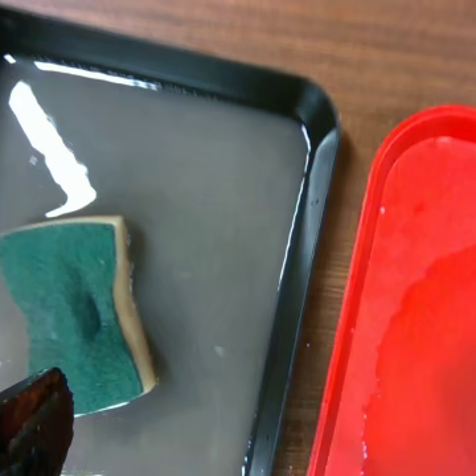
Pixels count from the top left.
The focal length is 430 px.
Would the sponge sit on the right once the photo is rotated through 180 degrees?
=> Yes.
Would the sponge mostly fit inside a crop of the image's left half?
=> Yes.
